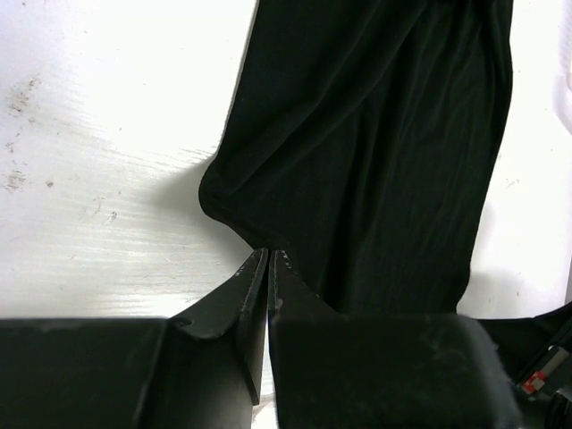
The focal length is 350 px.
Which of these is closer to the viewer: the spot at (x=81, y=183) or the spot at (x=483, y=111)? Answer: the spot at (x=81, y=183)
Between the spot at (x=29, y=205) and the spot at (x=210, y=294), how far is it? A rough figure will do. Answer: 0.12 m
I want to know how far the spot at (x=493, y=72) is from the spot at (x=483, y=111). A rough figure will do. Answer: 0.05 m
